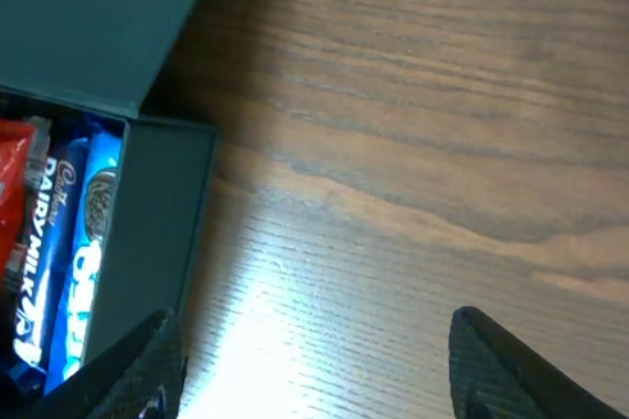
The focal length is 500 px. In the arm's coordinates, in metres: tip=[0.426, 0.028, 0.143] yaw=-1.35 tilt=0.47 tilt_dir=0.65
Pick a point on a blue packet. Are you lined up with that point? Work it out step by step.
Blue packet: at (61, 183)
Spot straight below the gripper: (375, 235)
Gap right in the picture ≈ -0.152 m
Gap up in the picture ≈ 0.025 m
Picture right, in the arm's axes = (cos(yaw), sin(yaw)) = (cos(-1.35), sin(-1.35)) = (0.219, -0.976)
Picture up, in the arm's axes = (-sin(yaw), cos(yaw)) = (0.976, 0.219)
Move = gap right · picture right + gap up · picture up = -0.152 · (0.219, -0.976) + 0.025 · (0.976, 0.219) = (-0.009, 0.154) m
Target = tip + move = (0.426, 0.028) + (-0.009, 0.154) = (0.417, 0.182) m
Distance to move = √((-0.009)² + 0.154²) = 0.154 m
Lined up (within 0.02 m)? 0.154 ≥ 0.02, so no
